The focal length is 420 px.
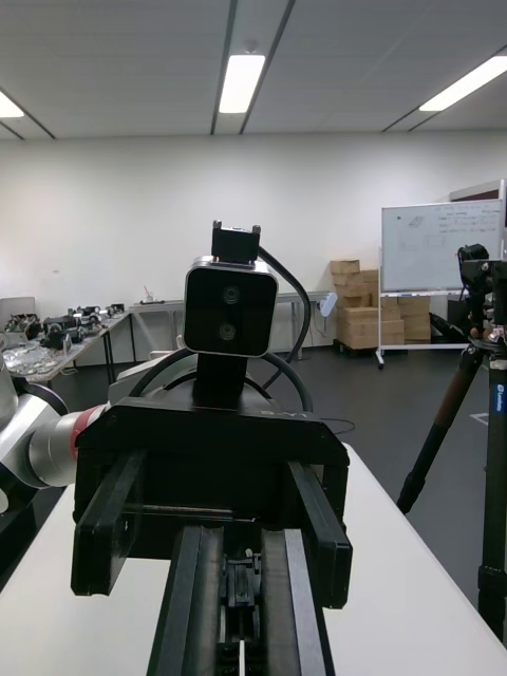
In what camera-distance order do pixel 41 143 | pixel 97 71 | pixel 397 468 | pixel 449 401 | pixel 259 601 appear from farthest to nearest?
pixel 41 143, pixel 97 71, pixel 397 468, pixel 449 401, pixel 259 601

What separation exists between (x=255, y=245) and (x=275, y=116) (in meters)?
4.813

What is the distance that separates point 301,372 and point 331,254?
1597mm

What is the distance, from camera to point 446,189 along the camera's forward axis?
16.924ft

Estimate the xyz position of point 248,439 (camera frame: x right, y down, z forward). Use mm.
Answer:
(0, 43, 179)

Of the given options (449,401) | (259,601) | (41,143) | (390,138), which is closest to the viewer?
(259,601)

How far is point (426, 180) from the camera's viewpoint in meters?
5.123

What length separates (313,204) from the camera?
4994mm

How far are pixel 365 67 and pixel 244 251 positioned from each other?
406.4 centimetres

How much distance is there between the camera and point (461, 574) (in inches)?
65.64

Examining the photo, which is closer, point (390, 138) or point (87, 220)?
point (87, 220)

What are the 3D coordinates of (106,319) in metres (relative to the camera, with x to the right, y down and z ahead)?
(-1.398, -0.194, 4.102)

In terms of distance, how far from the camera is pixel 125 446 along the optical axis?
0.174m

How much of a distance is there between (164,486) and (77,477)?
3.6 centimetres

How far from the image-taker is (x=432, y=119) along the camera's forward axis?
475.8 centimetres

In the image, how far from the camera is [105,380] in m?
4.347

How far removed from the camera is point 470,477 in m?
2.347

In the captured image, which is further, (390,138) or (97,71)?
(390,138)

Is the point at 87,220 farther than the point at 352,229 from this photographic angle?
No

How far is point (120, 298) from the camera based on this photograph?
484.1 centimetres

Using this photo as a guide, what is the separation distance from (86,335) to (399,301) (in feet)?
11.034

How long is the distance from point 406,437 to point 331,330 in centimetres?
249.3

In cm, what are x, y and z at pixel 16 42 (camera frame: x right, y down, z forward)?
(-158.5, -203.5, 281.8)
